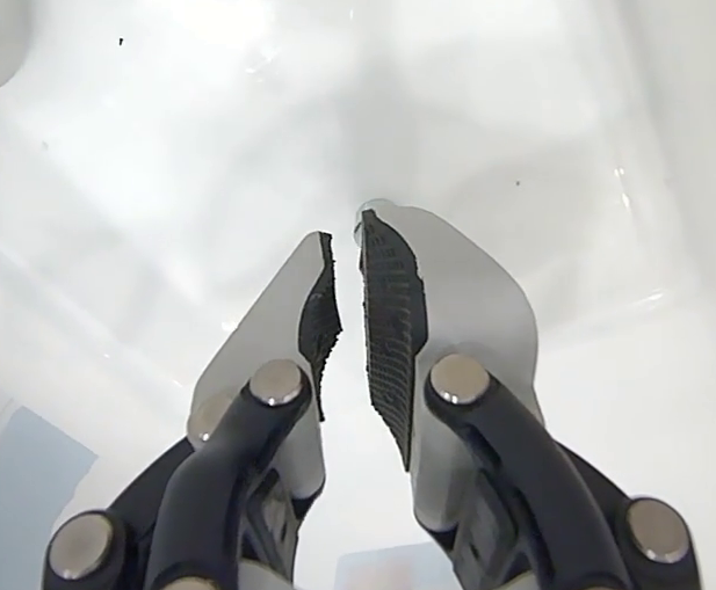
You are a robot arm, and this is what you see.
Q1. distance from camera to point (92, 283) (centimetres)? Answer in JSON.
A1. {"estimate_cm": 17.6}

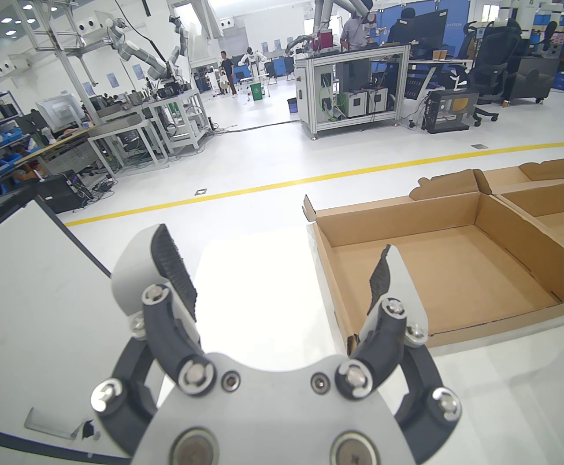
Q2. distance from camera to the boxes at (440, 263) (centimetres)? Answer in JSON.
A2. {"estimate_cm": 33.9}

